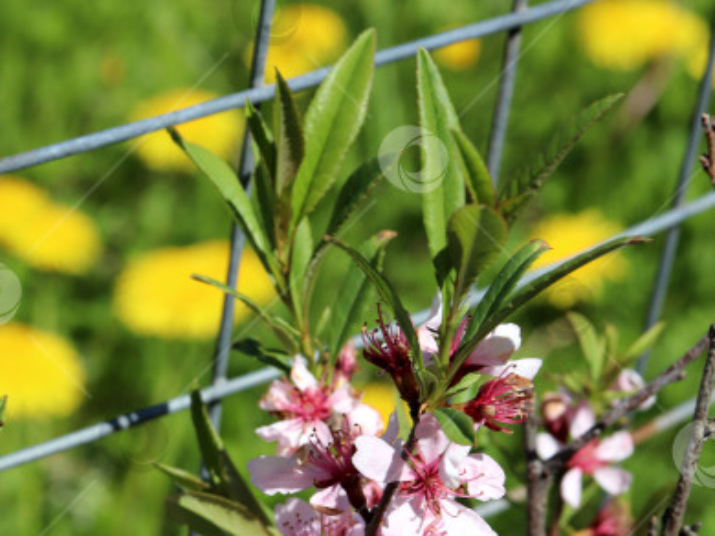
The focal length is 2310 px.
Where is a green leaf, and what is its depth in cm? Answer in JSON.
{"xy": [437, 153], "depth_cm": 41.6}
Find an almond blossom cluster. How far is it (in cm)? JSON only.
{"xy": [378, 524], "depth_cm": 40.1}
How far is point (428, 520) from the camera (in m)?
0.40
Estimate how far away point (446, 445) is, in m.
0.39
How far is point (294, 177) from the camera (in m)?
0.44
